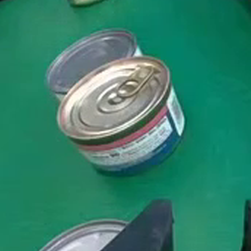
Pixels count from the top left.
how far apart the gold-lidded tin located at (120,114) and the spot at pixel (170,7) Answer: approx. 22.0 cm
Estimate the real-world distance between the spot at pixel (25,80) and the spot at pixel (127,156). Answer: approx. 22.4 cm
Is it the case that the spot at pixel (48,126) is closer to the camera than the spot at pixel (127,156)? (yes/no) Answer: no
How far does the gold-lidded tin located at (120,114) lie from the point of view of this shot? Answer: approx. 31.4 cm
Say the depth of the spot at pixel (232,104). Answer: approx. 34.4 cm
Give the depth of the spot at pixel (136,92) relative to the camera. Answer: approx. 32.4 cm
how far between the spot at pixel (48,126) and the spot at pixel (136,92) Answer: approx. 12.6 cm
